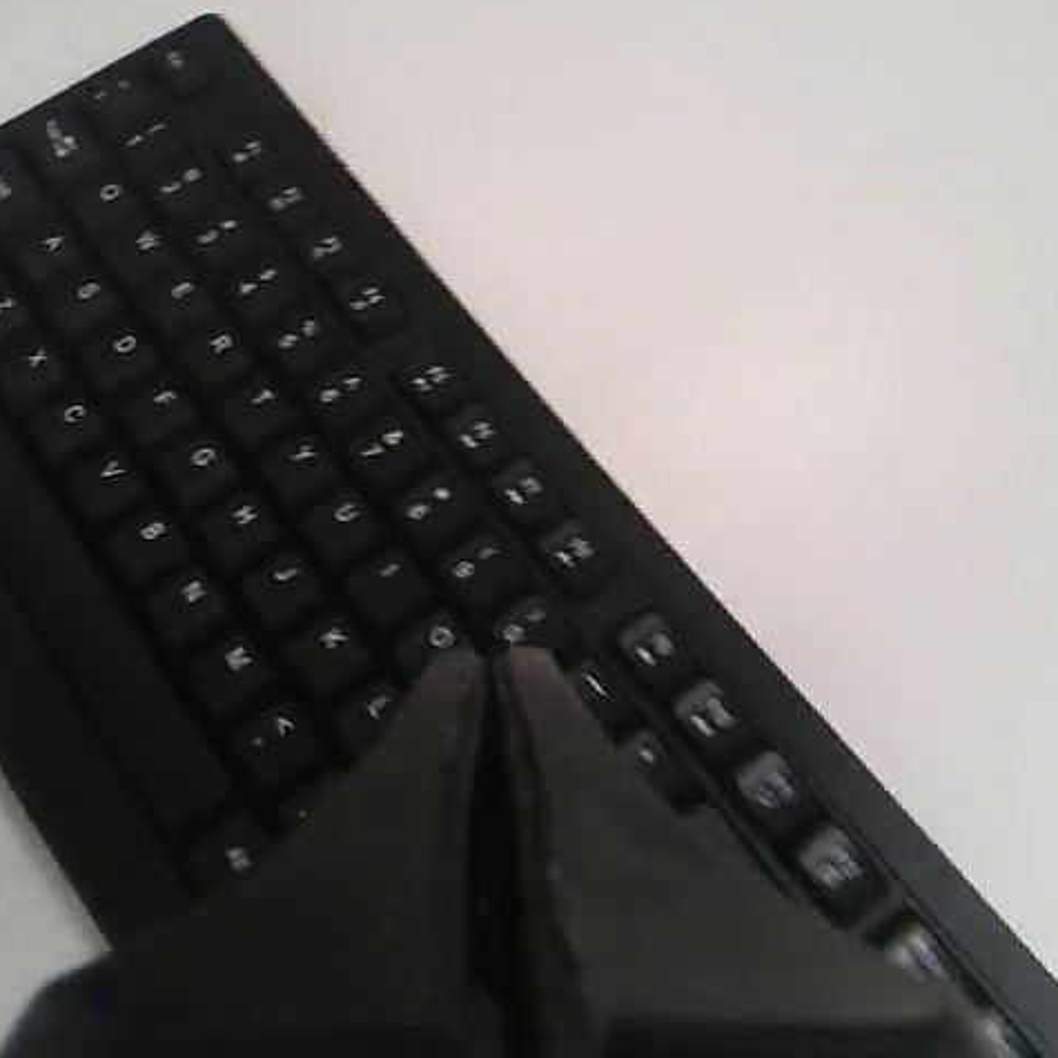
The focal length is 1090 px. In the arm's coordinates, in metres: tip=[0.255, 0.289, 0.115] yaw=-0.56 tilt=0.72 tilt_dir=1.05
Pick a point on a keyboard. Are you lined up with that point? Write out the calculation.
Keyboard: pixel (194, 466)
Where the gripper would land if lowered vertically: (482, 844)
Error right in the image: about -0.069 m
Error up in the image: about 0.084 m
Image right, in the arm's axes = (cos(yaw), sin(yaw)) = (cos(-0.56), sin(-0.56)) = (0.847, -0.531)
Image up, in the arm's axes = (-sin(yaw), cos(yaw)) = (0.531, 0.847)
Move = error right * image right + error up * image up = -0.069 * (0.847, -0.531) + 0.084 * (0.531, 0.847) = (-0.014, 0.108) m
Goal = tip + move = (0.255, 0.289) + (-0.014, 0.108) = (0.241, 0.397) m
Length of the move = sqrt((-0.014)^2 + 0.108^2) = 0.109 m
Lined up (within 0.02 m)? 0.109 >= 0.02, so no
